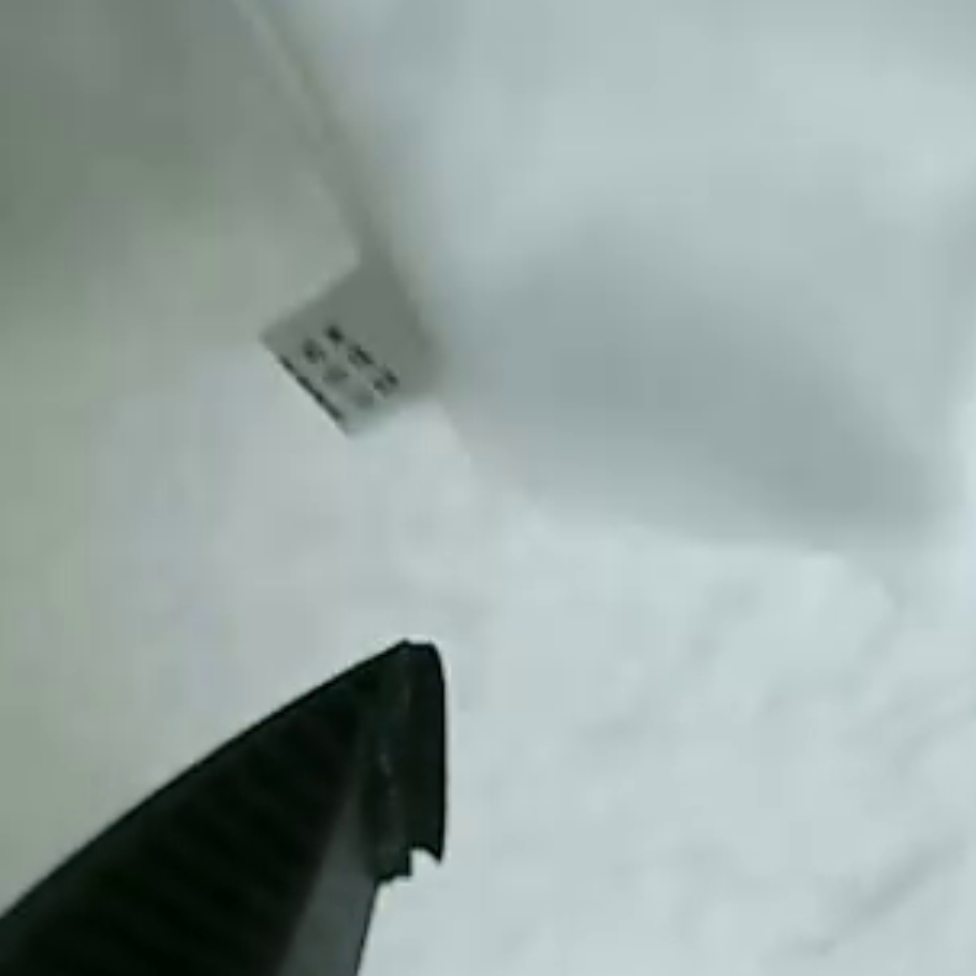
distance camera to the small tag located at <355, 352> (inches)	6.5
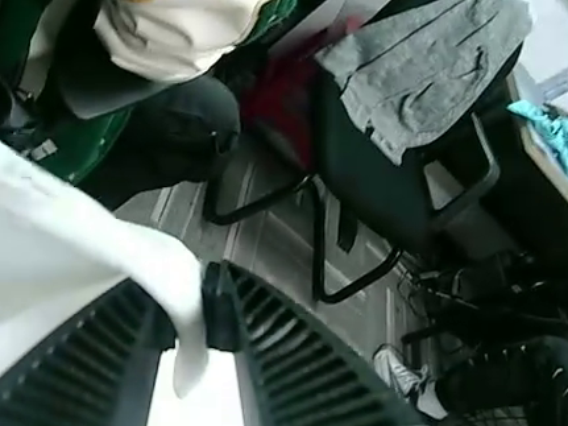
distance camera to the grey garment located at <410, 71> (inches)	68.2
